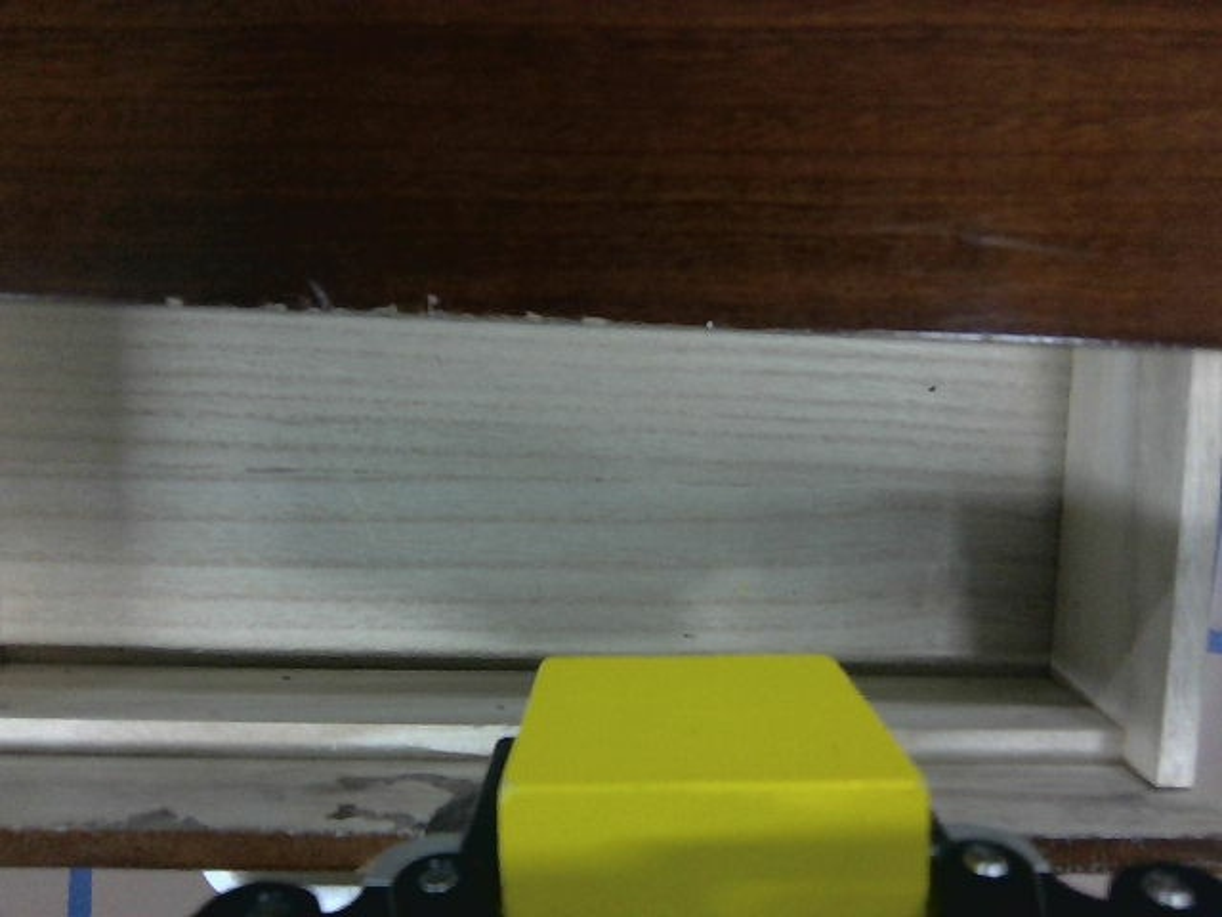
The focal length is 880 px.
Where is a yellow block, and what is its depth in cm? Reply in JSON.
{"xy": [694, 784], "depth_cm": 10.7}
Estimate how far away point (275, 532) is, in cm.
22.6
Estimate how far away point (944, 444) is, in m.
0.230
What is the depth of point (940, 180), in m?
0.151
